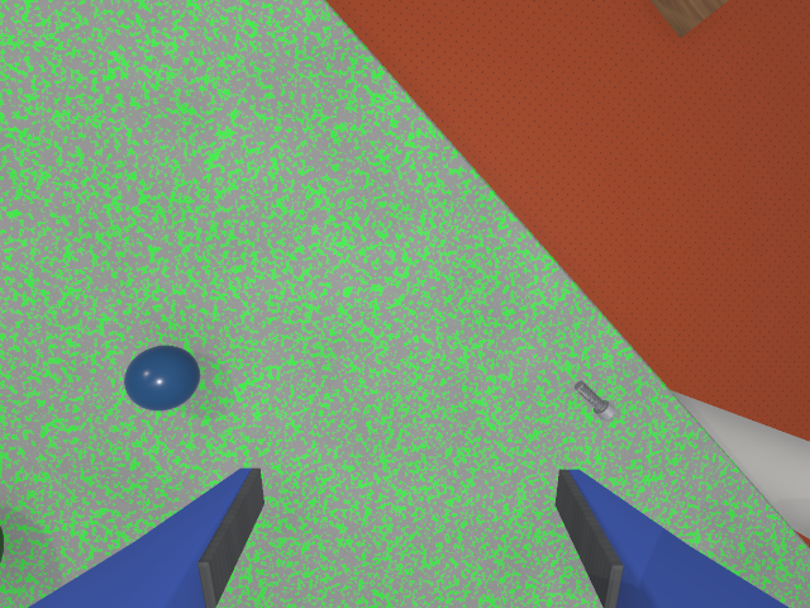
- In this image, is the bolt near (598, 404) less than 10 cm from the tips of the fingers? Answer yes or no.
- no
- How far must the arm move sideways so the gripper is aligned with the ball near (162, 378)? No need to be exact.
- 14 cm left
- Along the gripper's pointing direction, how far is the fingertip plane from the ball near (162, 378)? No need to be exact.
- 12 cm
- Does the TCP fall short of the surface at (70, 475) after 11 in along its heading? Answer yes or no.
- no
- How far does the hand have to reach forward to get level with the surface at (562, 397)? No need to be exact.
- 17 cm
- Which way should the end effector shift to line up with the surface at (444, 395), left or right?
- right
